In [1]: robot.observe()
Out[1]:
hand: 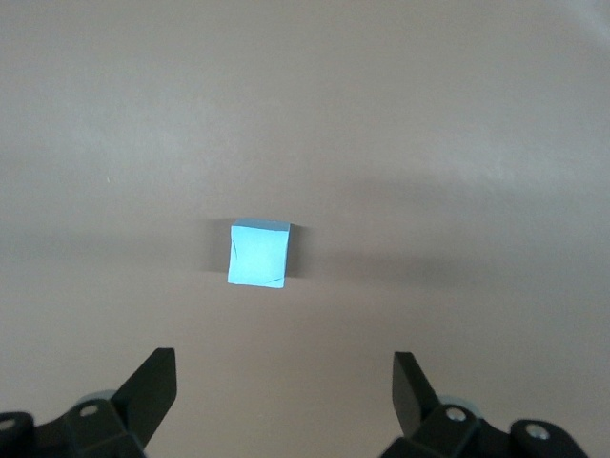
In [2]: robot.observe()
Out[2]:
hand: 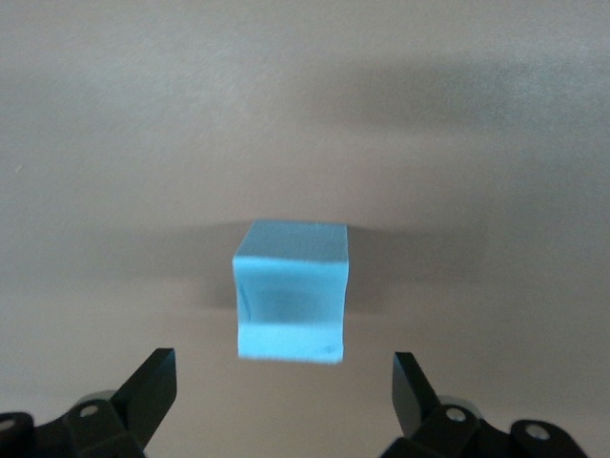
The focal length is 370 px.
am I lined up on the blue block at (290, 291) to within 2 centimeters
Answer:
No.
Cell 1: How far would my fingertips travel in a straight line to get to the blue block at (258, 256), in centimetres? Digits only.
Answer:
22.4
